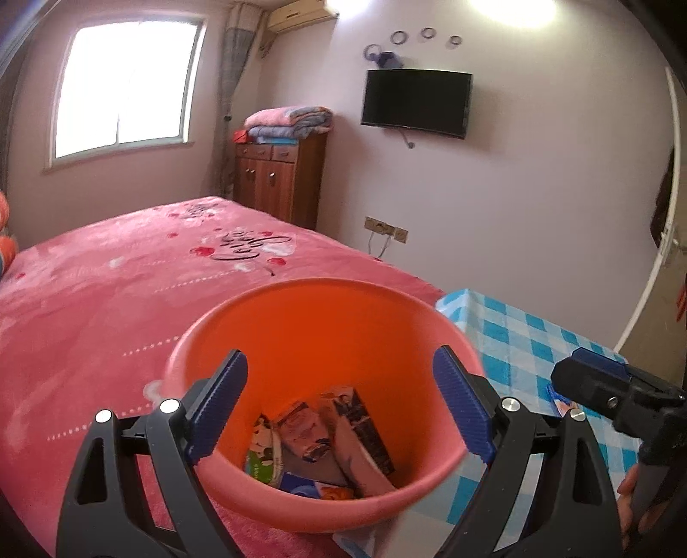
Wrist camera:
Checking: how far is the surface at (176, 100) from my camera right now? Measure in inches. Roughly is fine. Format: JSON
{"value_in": 68}
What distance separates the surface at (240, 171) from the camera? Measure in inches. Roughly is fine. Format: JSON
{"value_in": 88}
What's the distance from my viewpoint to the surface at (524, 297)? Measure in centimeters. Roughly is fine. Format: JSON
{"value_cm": 133}
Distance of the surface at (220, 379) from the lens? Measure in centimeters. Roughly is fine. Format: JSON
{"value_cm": 9}
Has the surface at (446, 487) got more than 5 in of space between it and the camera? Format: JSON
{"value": true}
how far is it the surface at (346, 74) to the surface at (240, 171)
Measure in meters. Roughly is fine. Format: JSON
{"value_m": 1.31}
